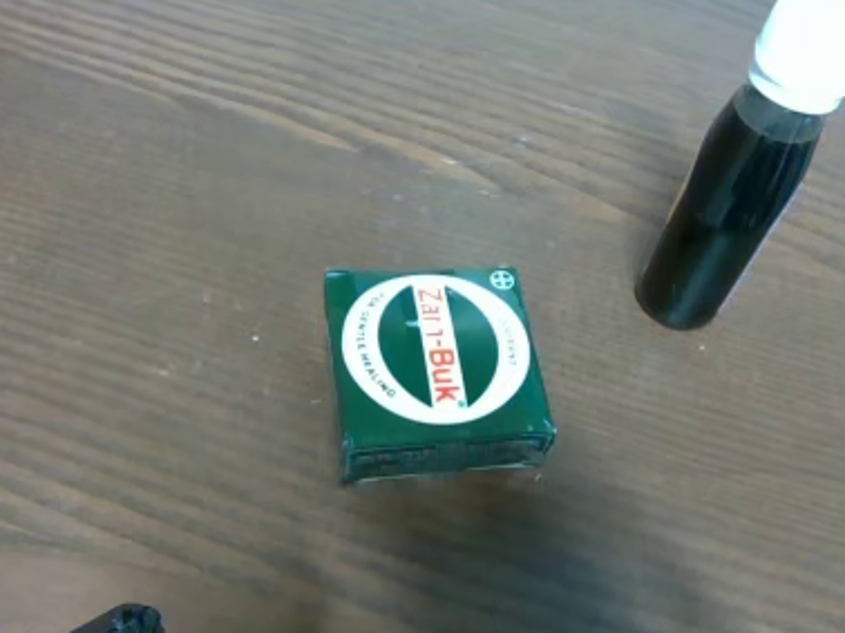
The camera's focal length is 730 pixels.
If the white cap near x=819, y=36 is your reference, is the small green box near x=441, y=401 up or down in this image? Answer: down
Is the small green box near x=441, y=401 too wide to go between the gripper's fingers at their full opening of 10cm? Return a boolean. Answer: false
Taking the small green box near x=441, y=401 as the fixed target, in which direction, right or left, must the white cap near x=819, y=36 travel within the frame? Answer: left
